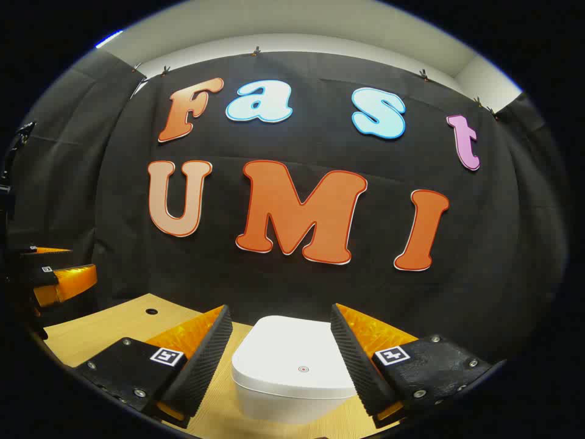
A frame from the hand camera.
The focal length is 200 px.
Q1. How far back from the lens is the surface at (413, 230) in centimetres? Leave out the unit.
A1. 51.5

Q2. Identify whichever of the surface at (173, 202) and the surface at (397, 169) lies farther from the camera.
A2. surface at (173, 202)

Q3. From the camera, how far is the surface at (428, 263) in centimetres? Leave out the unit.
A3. 52.5

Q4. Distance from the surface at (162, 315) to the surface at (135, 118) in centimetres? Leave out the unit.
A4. 93.6

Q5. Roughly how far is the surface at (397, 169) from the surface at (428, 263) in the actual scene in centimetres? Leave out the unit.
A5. 36.5

